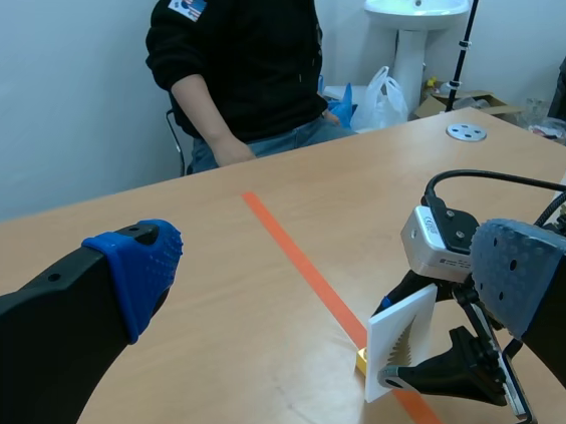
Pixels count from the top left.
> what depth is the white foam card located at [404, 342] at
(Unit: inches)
11.6
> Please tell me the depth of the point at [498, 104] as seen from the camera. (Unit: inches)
86.2
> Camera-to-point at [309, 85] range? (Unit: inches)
40.0
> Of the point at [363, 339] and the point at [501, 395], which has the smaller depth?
point at [501, 395]
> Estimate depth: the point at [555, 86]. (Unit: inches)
88.2
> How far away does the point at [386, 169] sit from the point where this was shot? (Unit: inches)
25.7
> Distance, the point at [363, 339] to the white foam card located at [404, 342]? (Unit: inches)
3.7
